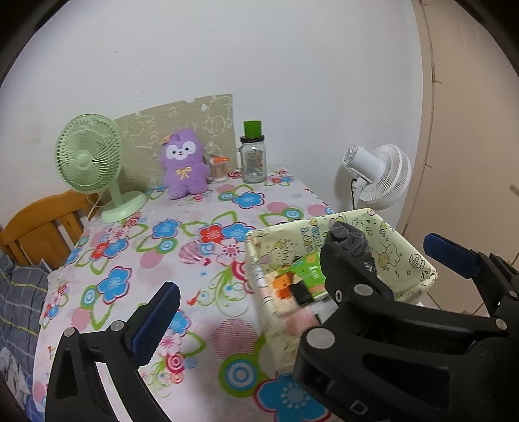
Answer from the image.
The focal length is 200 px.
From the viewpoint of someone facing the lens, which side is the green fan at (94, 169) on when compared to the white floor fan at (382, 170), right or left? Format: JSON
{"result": "right"}
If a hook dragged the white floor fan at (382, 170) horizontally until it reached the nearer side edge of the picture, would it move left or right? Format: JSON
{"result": "right"}
